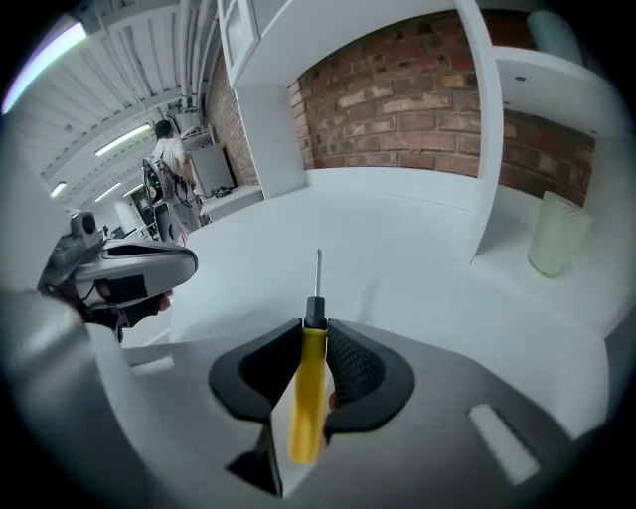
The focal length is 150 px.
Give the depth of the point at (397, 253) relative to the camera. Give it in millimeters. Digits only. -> 205
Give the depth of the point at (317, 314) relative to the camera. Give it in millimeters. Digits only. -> 111
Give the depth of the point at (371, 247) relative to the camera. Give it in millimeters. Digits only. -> 229
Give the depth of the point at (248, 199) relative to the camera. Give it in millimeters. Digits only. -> 1135
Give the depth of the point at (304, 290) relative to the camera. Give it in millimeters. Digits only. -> 183
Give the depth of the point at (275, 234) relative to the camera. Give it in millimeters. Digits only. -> 339
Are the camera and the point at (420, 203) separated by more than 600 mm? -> Nope
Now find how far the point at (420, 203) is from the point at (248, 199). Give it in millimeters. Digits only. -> 1197
